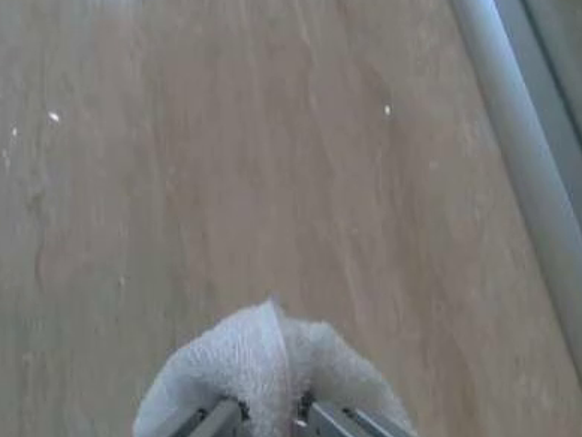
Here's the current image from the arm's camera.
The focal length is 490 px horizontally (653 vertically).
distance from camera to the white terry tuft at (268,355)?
18.2 centimeters

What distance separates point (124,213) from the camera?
34.4 centimeters

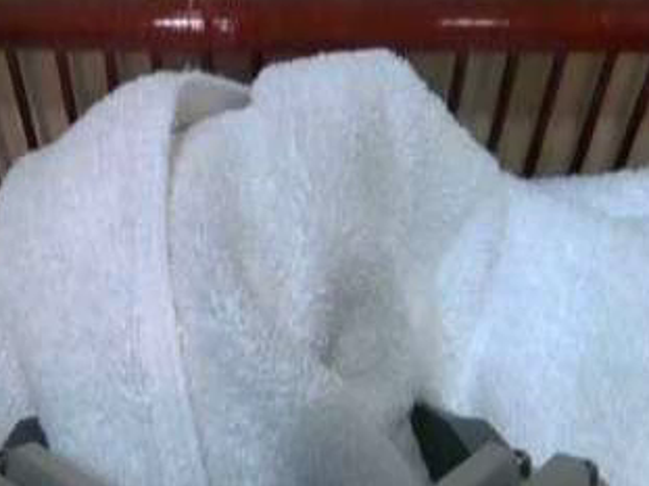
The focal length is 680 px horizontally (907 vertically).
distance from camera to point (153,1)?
22.5 centimeters

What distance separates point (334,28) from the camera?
22.5 centimeters

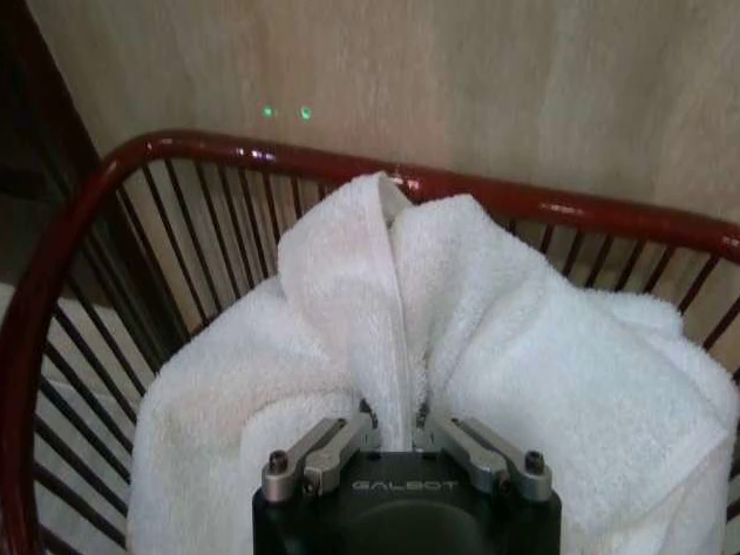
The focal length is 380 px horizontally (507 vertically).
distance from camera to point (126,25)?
22.6 centimeters

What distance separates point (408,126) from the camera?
22.1 centimeters

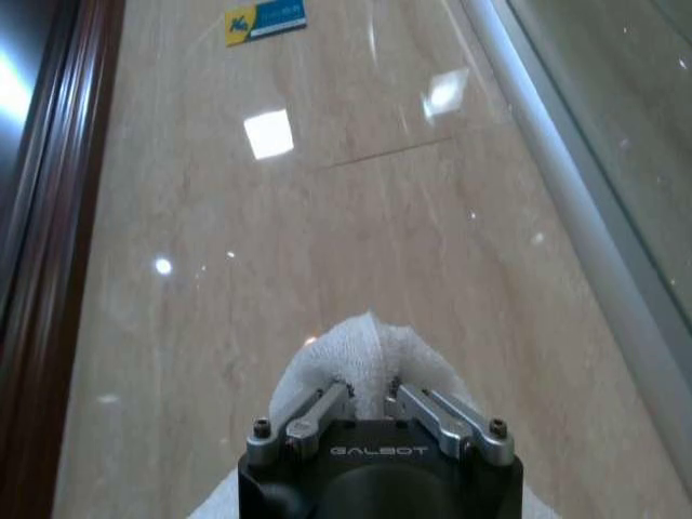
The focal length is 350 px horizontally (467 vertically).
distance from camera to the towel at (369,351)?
18.1 centimeters

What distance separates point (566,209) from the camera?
35.8 centimeters

